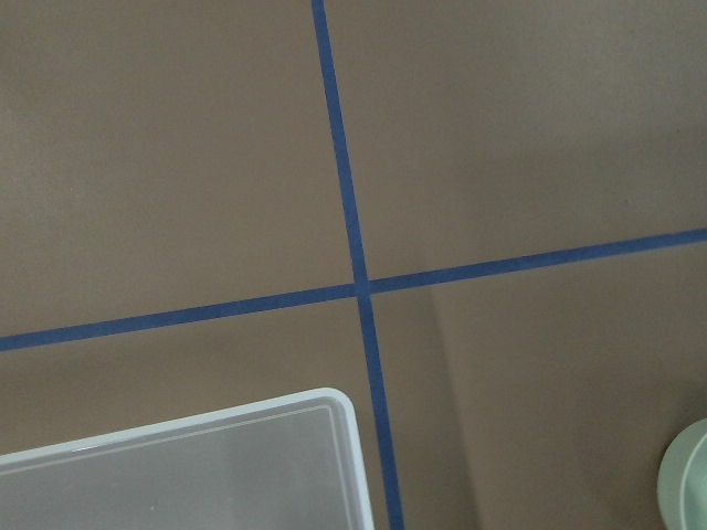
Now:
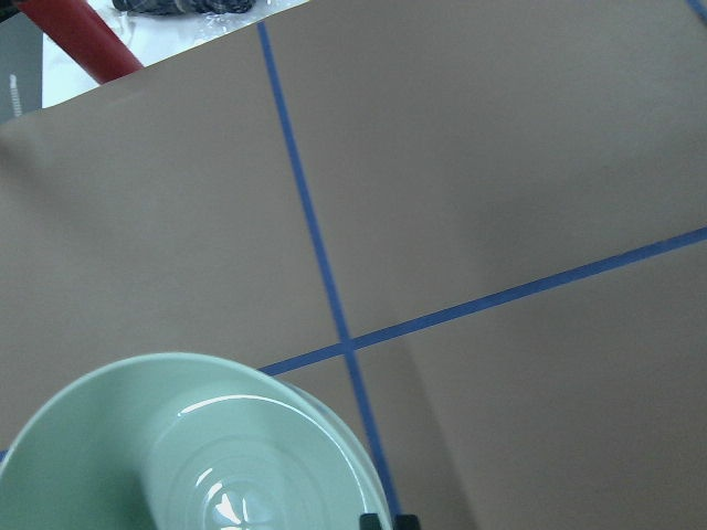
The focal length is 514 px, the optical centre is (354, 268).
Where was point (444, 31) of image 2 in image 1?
out of view
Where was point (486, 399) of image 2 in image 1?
[514, 368]
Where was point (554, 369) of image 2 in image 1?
[587, 345]
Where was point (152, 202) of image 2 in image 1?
[107, 52]
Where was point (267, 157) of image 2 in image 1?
[278, 27]
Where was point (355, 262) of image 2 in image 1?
[381, 188]
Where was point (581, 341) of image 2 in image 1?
[618, 320]
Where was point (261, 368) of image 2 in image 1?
[251, 299]
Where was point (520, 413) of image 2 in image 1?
[547, 388]
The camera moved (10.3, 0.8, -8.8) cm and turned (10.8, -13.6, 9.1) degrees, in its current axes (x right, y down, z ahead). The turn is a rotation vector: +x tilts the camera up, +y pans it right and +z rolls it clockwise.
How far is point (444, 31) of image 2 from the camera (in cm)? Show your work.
Match in image 1: out of view, so can't triangulate
Estimated depth ≈ 51.7 cm
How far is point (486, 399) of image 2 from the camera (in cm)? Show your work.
Match in image 1: (514, 368)
Lens distortion: small
With the camera's turn undone = (514, 368) rotated by (-10.8, 13.6, -9.1) degrees = (701, 450)
Parallax in x = 701 - 486 = 215 px
Pixels from centre = 701 - 354 = 347 px
Depth = (focal length · move right - pixels from centre · move ahead) / parallax = (514 · 10.3 - 347 · (-8.8)) / 215 = (5294.2 - (-3053.6)) / 215 = 8347.8 / 215 = 38.8 cm
